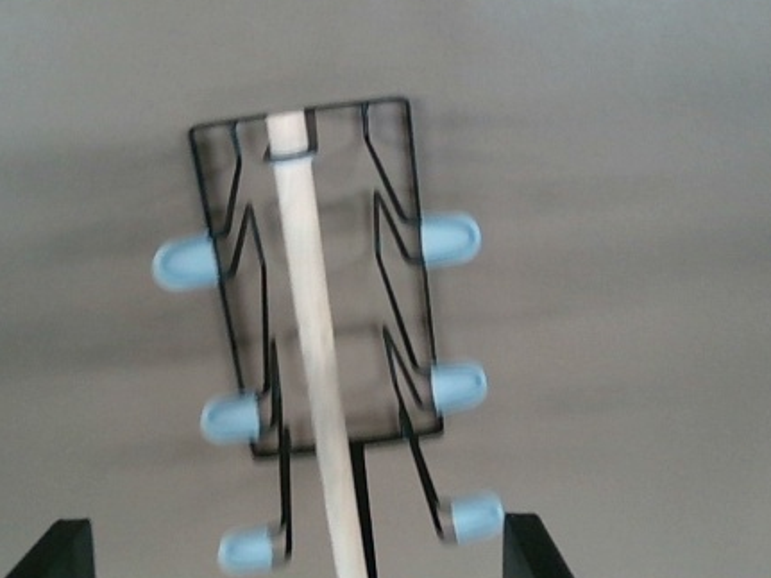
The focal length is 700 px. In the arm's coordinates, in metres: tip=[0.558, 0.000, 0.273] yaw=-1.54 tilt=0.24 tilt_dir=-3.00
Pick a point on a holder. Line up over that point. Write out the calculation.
Holder: pixel (313, 296)
Going straight down, the gripper lands at: (310, 335)
Error right in the picture ≈ 0.002 m
Error up in the picture ≈ 0.016 m
Picture right, in the arm's axes = (cos(yaw), sin(yaw)) = (cos(-1.54), sin(-1.54)) = (0.031, -1.000)
Picture up, in the arm's axes = (-sin(yaw), cos(yaw)) = (1.000, 0.031)
Move = error right × picture right + error up × picture up = 0.002 × (0.031, -1.000) + 0.016 × (1.000, 0.031) = (0.016, -0.002) m
New position = tip + move = (0.558, 0.000) + (0.016, -0.002) = (0.574, -0.002) m
Length of the move = √(0.016² + (-0.002)²) = 0.016 m
Lined up before the move (within 0.02 m)? 0.016 < 0.02, so yes
